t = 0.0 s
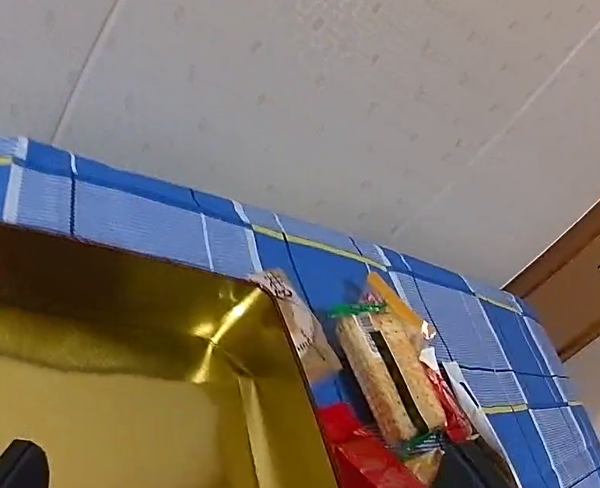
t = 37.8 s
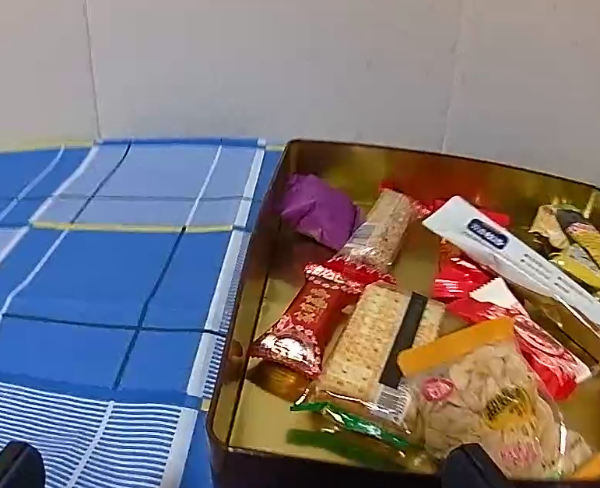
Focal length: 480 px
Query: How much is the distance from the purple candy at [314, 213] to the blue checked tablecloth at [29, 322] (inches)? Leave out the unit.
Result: 8.2
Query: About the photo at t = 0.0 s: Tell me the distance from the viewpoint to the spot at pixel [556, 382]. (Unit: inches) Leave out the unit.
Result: 23.9
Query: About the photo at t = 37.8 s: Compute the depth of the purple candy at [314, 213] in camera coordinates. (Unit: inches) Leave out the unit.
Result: 13.7
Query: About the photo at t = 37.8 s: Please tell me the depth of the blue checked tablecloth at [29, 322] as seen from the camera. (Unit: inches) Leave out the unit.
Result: 10.1
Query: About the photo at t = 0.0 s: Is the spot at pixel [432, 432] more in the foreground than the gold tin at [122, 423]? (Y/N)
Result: N.
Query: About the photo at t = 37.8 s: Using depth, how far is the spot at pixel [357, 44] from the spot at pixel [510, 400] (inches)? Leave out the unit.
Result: 16.6
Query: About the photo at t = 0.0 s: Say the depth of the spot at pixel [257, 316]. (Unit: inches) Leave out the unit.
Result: 9.5
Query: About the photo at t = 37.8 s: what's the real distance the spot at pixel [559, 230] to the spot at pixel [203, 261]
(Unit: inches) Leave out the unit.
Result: 10.7
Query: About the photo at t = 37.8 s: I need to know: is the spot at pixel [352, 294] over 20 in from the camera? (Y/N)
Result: N.
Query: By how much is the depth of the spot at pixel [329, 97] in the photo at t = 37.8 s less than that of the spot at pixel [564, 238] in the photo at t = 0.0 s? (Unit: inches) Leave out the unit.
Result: 8.9
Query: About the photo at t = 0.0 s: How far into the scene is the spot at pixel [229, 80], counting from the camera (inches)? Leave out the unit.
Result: 13.1
